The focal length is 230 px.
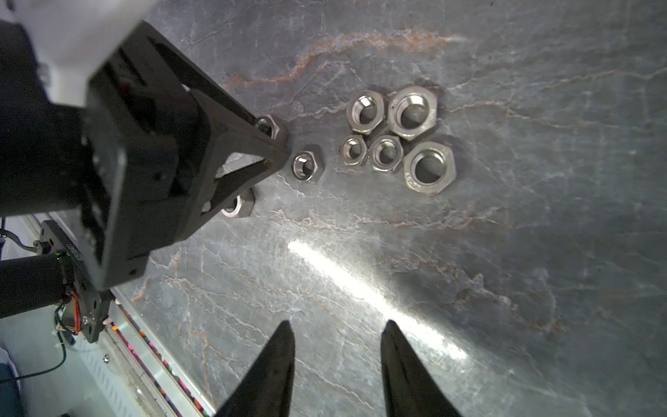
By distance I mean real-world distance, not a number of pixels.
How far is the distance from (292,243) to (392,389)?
10.2 centimetres

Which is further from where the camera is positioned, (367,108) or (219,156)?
(367,108)

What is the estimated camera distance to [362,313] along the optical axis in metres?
0.142

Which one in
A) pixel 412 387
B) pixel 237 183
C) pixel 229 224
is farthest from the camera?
pixel 229 224

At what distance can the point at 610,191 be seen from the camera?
3.76 inches

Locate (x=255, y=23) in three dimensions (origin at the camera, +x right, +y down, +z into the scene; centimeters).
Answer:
(-5.9, -12.3, 17.1)

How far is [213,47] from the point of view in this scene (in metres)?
0.190

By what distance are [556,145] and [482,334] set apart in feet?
0.291

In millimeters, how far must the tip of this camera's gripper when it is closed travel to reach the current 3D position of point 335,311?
56

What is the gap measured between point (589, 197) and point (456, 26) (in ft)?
0.311

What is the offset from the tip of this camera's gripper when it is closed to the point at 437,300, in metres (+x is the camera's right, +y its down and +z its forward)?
(0.054, -0.003, 0.029)

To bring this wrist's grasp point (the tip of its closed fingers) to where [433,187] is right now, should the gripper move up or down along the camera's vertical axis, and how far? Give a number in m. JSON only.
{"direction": "up", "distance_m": 0.058}

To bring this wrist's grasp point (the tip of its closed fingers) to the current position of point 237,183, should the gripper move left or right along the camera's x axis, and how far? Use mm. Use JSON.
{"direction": "left", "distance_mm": 53}

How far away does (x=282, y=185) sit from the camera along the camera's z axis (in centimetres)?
16.4

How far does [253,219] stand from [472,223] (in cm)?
14.3

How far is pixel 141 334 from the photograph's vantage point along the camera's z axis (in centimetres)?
25.6

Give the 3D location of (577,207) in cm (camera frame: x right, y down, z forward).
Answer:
(10.4, 0.2, 10.0)

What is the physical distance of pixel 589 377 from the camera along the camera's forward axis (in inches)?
3.92

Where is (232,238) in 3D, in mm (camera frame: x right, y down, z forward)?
(-82, 26, 187)

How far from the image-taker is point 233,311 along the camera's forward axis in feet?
0.615

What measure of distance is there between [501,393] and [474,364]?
0.60 inches

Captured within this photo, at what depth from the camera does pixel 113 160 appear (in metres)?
0.067

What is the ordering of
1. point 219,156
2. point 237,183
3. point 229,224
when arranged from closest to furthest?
point 219,156 < point 237,183 < point 229,224

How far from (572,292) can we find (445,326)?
5.5cm

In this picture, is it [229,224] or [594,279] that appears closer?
[594,279]

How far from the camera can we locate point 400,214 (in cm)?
13.1

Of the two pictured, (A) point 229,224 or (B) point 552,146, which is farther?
(A) point 229,224
